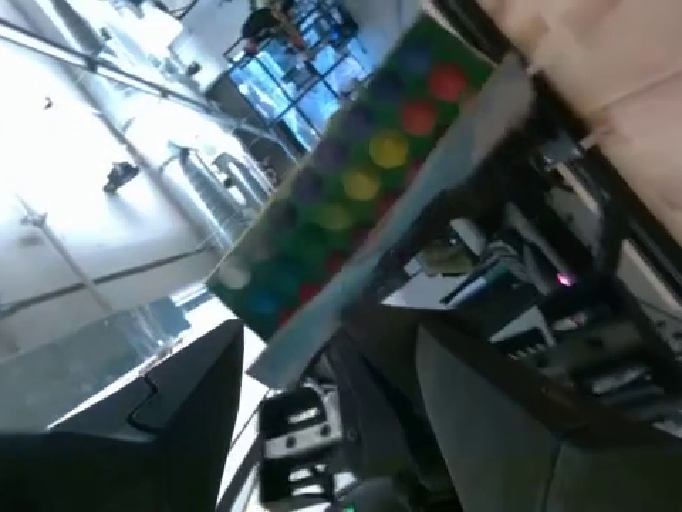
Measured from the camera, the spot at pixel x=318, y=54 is 5.40 meters away.
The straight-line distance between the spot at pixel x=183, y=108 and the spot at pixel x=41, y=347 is 3.23 meters.
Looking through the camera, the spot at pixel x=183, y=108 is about 5.09 meters away.
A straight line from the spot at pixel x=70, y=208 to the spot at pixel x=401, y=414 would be 4.09 meters long.
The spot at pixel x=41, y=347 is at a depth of 2.79 meters.
